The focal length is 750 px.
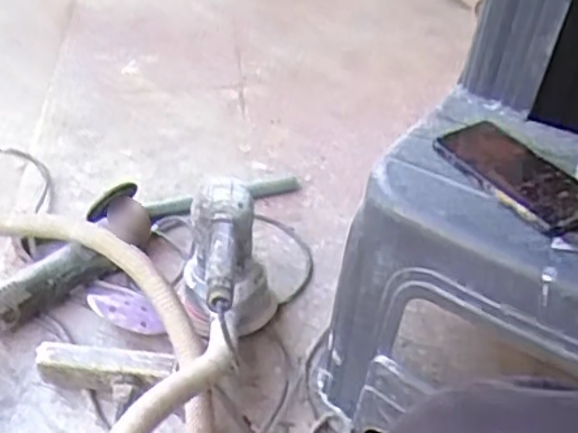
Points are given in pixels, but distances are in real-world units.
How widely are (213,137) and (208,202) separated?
51.3 cm

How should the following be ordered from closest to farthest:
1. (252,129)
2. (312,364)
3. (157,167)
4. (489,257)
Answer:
(489,257), (312,364), (157,167), (252,129)

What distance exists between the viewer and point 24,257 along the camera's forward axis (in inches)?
43.49

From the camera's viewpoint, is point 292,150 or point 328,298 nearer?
point 328,298

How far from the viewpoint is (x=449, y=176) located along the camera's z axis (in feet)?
2.39

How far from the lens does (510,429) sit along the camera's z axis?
455 mm

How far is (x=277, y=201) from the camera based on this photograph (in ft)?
4.04

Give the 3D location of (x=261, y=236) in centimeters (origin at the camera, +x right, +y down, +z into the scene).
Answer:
(-4.3, 3.1, 116.4)

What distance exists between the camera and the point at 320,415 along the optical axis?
89.4 cm

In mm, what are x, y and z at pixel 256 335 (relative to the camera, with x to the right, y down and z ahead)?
(-43, 156, 977)

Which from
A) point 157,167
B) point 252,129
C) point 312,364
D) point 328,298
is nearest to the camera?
point 312,364

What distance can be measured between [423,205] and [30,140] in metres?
0.92

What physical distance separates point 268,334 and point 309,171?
0.40 m

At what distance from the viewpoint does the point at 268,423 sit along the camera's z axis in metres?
0.89

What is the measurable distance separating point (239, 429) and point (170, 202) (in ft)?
1.52

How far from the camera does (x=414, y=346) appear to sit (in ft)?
3.31

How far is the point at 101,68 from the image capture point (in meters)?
1.58

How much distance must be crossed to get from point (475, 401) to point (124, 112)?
3.610ft

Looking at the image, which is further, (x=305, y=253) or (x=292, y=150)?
(x=292, y=150)

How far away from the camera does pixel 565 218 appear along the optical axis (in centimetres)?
65.6

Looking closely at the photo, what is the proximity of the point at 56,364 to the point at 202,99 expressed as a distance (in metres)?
0.73

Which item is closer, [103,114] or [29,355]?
[29,355]

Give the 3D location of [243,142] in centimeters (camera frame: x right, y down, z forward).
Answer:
(-8.5, -13.7, 138.9)
